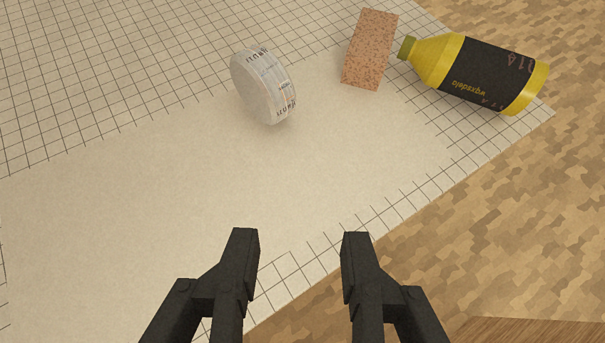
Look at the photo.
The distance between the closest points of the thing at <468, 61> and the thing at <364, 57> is 1 centimeter.
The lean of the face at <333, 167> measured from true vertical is 90°.
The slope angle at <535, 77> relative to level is 26°.
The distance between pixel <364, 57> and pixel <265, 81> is 13 centimeters.
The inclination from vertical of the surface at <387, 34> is 90°.
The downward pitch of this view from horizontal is 64°.
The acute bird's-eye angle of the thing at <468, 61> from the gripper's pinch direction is 26°.
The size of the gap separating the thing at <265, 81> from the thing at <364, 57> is 9 centimeters.
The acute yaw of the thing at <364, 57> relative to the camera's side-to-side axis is 72°.
